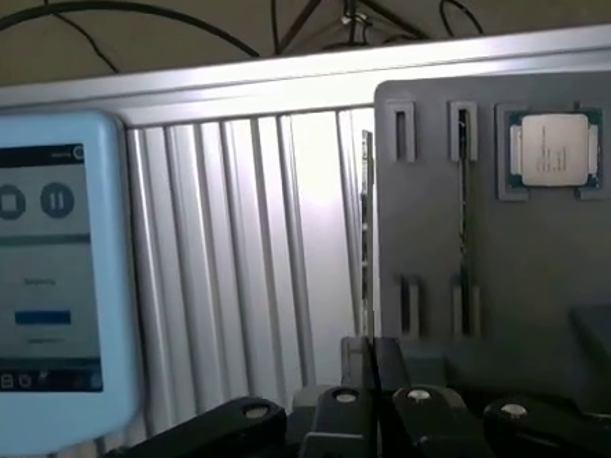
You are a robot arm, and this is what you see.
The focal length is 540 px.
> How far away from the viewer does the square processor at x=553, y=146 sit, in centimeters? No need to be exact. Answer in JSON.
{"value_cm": 31}
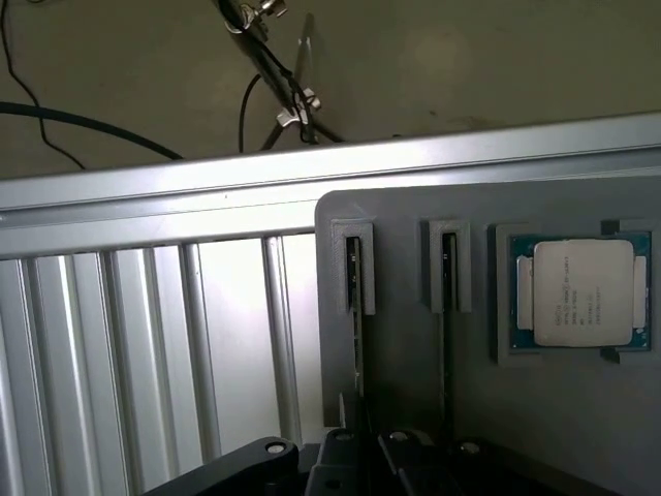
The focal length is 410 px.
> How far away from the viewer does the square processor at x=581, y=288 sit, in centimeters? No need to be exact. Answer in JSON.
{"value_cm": 16}
